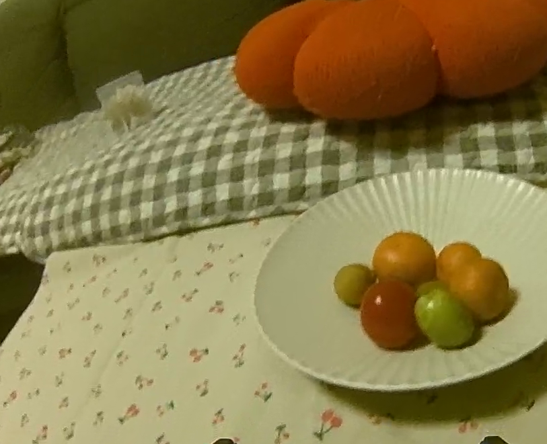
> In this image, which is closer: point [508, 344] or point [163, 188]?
Point [508, 344]
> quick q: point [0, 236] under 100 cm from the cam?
Yep
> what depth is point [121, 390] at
35 cm
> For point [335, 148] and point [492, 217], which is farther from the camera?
Point [335, 148]
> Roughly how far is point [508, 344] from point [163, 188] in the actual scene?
39 cm
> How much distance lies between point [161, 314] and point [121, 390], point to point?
8 cm
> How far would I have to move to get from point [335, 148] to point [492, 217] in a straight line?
17 cm
